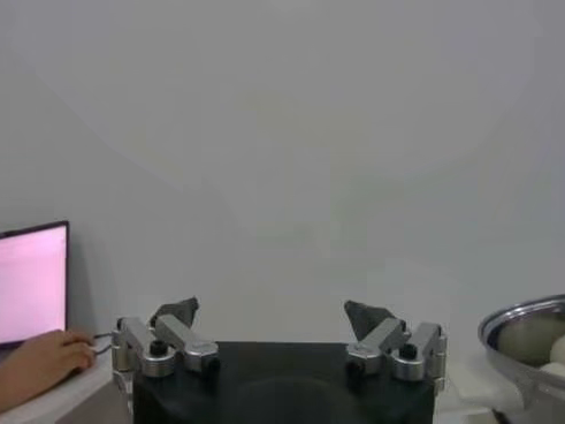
### What's the z-distance of pixel [121, 89] from the camera (centimeters)? No need to be exact. Write numbers in words.
Seventy-three centimetres

### In this picture, how far from the camera is pixel [462, 398] (centimeters)? No need to be exact. Write numbers in words.
Thirty-four centimetres

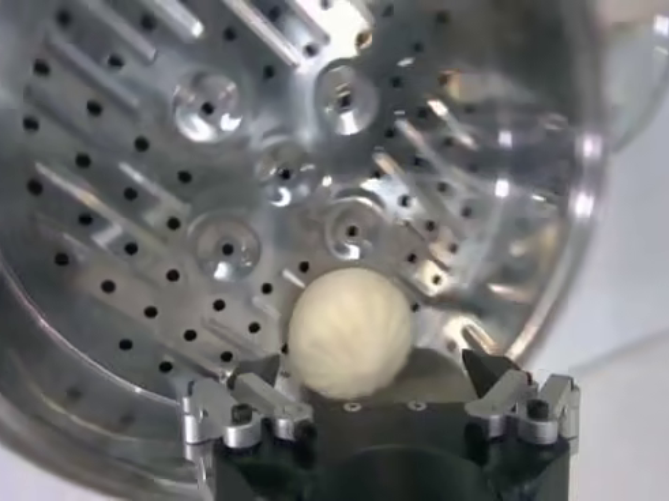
### What's the z-distance of the bun at [346, 331] from the camera (centimeters)? No need to be exact. Write numbers in words.
Twenty-two centimetres

### In this picture, how far from the camera is pixel [205, 211] (centimeters)? No need to be exact. Write numbers in words.
Twenty-three centimetres

